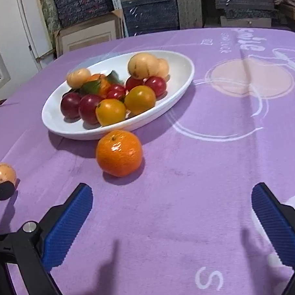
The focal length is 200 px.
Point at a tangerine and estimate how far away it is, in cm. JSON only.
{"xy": [118, 152], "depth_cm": 18.0}
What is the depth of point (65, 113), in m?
0.271
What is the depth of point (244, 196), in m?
0.162
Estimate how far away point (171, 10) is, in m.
1.204
